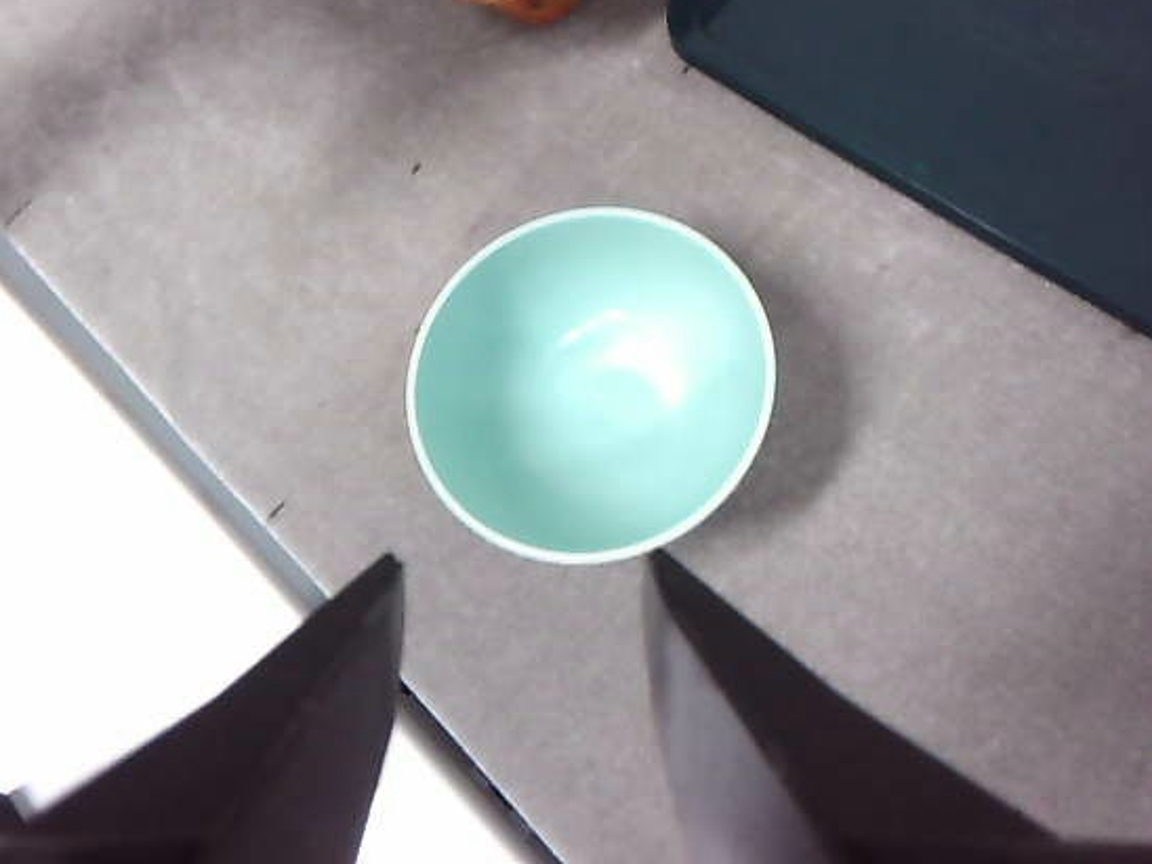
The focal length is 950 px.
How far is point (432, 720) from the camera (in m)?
0.337
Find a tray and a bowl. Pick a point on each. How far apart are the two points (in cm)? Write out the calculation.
Tray: pixel (965, 45), depth ≈ 35.9 cm
Bowl: pixel (591, 383), depth ≈ 35.7 cm
Offset across the image ≈ 19.0 cm
Depth offset = 35.9 − 35.7 = 0.2 cm
Total distance = √(offset across the image² + depth offset²) = √(19.0² + 0.2²) = 19.0 cm
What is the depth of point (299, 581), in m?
0.366
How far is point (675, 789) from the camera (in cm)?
10.7
